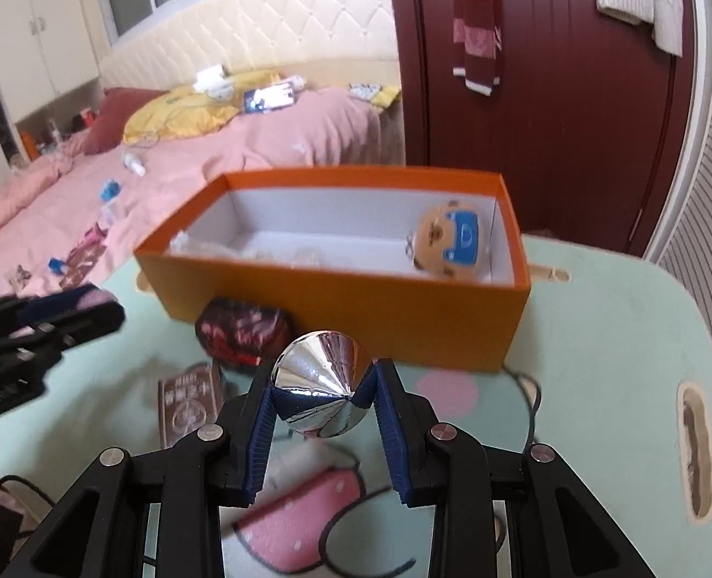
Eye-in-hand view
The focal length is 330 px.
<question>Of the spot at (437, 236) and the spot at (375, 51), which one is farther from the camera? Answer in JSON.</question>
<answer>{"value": "spot at (375, 51)"}</answer>
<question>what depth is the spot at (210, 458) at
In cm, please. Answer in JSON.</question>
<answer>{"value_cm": 6.5}</answer>
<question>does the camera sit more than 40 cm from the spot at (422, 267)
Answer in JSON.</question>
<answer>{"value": false}</answer>
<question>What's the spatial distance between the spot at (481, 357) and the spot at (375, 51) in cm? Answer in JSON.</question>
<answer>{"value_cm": 89.3}</answer>
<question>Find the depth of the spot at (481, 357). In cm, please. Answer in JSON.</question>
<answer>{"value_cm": 17.1}</answer>
